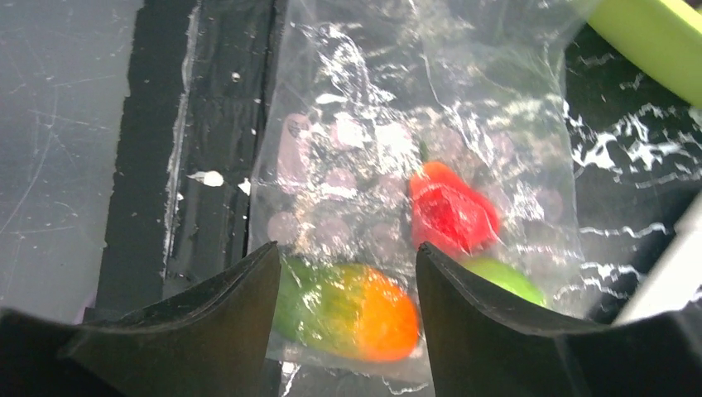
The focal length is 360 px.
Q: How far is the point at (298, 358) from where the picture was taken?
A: ~0.279 metres
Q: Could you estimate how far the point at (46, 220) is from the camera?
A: ~0.301 metres
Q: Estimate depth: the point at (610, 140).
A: ~0.282 metres
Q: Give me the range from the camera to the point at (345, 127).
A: ~0.295 metres
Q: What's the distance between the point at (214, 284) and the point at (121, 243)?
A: ~0.252 metres
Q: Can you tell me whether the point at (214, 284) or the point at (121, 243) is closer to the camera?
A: The point at (214, 284)
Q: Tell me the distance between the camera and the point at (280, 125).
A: ~0.301 metres
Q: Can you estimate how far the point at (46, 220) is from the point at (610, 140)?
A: ~0.469 metres
